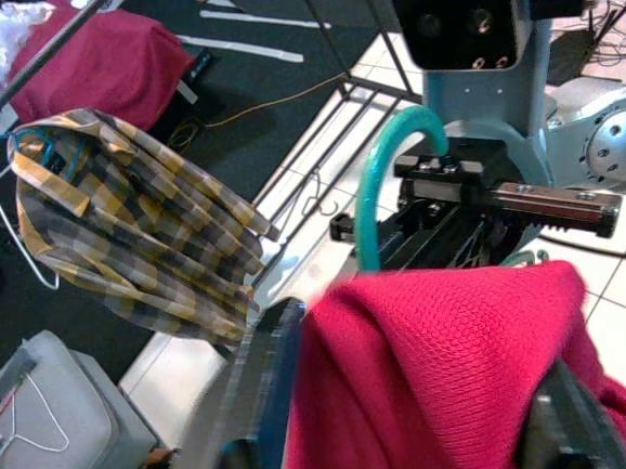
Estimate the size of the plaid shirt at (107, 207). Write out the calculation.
Actual size ≈ 69.3 cm
Edge pixels: (8, 143), (252, 302)
Apparent size = √((252 - 8)² + (302 - 143)²) = 291 px
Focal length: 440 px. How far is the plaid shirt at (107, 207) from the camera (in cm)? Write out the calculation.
Depth = focal length · actual size / apparent size = 440 · 69.3 / 291 = 104.8 cm
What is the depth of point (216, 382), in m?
0.077
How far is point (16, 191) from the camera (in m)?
0.835
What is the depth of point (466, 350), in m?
0.072
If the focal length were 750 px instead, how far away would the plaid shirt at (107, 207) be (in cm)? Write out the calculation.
Depth = focal length · actual size / apparent size = 750 · 69.3 / 291 = 178.6 cm
